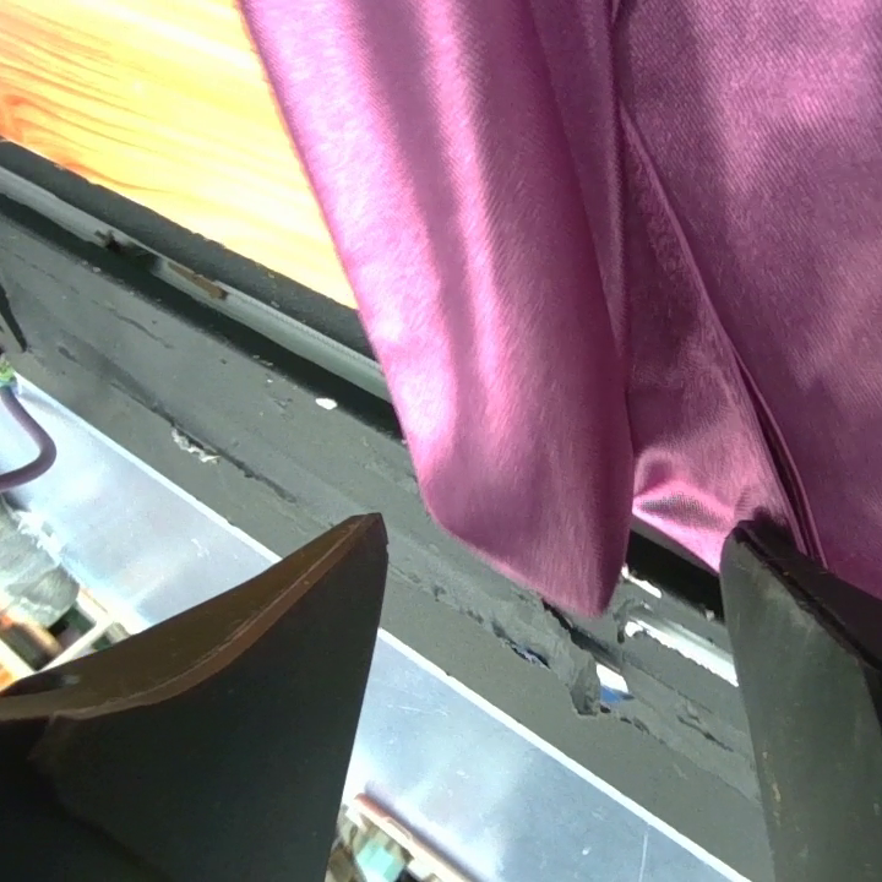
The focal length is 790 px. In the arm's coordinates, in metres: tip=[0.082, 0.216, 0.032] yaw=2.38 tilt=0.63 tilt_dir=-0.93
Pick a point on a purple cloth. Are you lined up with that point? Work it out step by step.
Purple cloth: pixel (860, 267)
Going straight down, the gripper lands at: (550, 528)
Error right in the image ~ 0.036 m
Error up in the image ~ 0.058 m
Image right, in the arm's axes = (cos(yaw), sin(yaw)) = (cos(2.38), sin(2.38)) = (-0.724, 0.690)
Image up, in the arm's axes = (-sin(yaw), cos(yaw)) = (-0.690, -0.724)
Move = error right * image right + error up * image up = 0.036 * (-0.724, 0.690) + 0.058 * (-0.690, -0.724) = (-0.066, -0.017) m
New position = tip + move = (0.082, 0.216) + (-0.066, -0.017) = (0.016, 0.199) m
Distance to move = sqrt((-0.066)**2 + (-0.017)**2) = 0.068 m
Lined up (within 0.02 m)? 0.068 >= 0.02, so no
